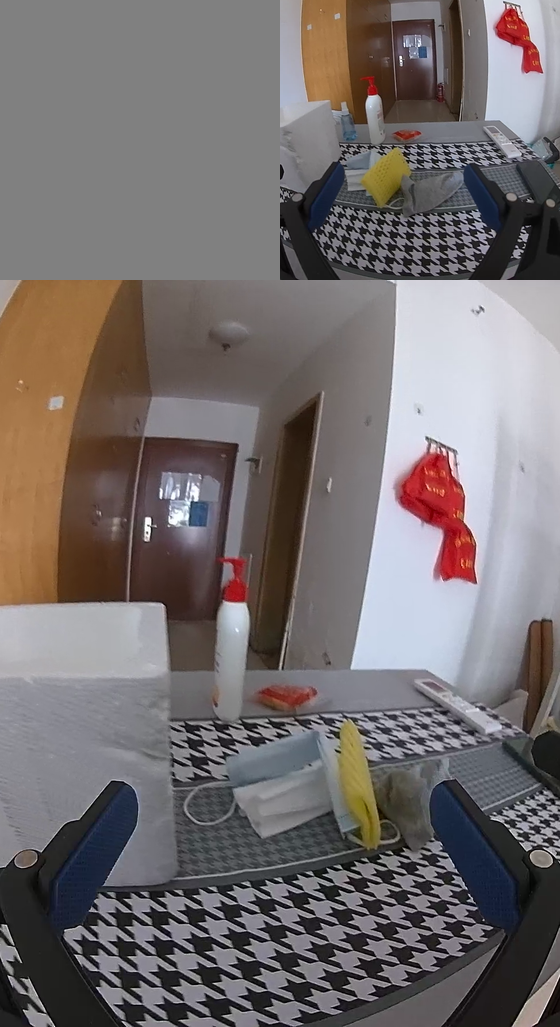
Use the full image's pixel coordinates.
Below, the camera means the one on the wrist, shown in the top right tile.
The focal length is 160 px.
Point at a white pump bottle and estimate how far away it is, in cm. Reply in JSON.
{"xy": [375, 119], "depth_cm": 44.3}
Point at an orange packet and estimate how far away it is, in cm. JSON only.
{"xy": [407, 135], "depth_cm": 47.1}
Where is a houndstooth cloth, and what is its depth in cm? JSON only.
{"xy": [404, 236], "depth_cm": 19.2}
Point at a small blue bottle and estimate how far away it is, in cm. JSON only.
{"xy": [347, 124], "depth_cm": 49.3}
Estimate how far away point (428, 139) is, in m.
0.487
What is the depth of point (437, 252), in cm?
16.1
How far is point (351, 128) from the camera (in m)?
0.504
